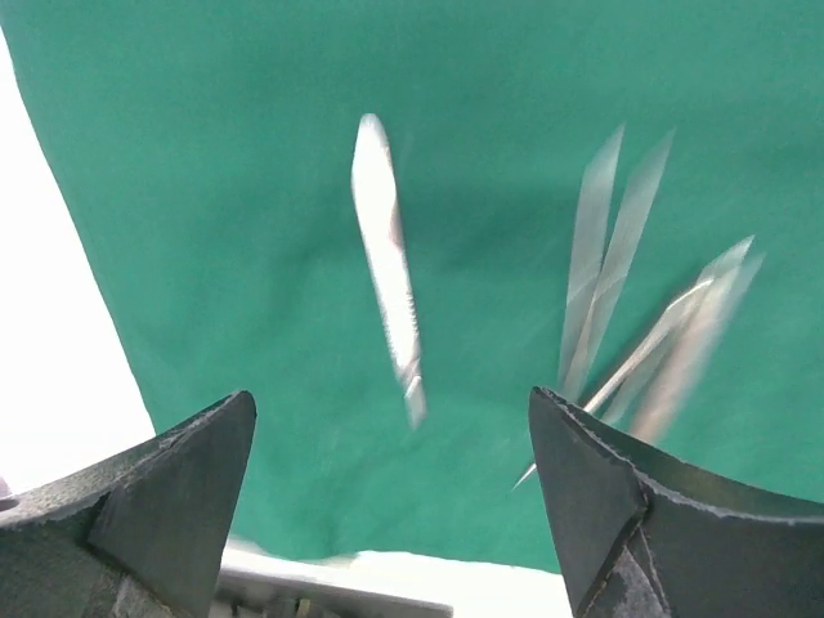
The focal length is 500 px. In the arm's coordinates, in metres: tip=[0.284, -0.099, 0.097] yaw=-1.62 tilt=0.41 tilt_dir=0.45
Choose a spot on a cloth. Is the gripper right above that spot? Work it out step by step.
Cloth: pixel (196, 122)
Going straight down, the gripper lands at: (438, 283)
Gap right in the picture ≈ -0.103 m
Gap up in the picture ≈ 0.063 m
Picture right, in the arm's axes = (cos(yaw), sin(yaw)) = (cos(-1.62), sin(-1.62)) = (-0.049, -0.999)
Picture up, in the arm's axes = (-sin(yaw), cos(yaw)) = (0.999, -0.049)
Move = gap right * picture right + gap up * picture up = -0.103 * (-0.049, -0.999) + 0.063 * (0.999, -0.049) = (0.068, 0.100) m
Goal = tip + move = (0.284, -0.099) + (0.068, 0.100) = (0.352, 0.001) m
Distance to move = sqrt(0.068^2 + 0.100^2) = 0.121 m
Lined up (within 0.02 m)? 0.121 >= 0.02, so no
